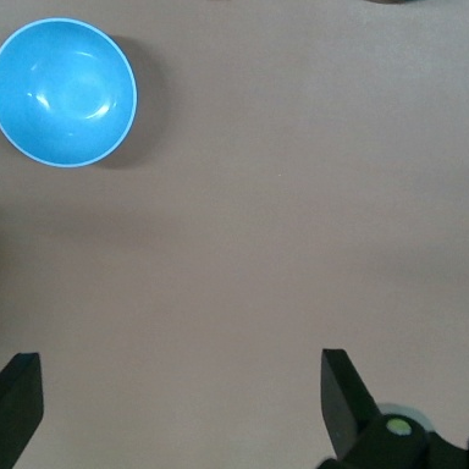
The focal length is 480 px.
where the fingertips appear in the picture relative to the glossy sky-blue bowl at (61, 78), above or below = Below
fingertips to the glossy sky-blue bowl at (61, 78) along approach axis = 325 millimetres
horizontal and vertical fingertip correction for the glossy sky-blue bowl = Left by 144 millimetres, up by 137 millimetres
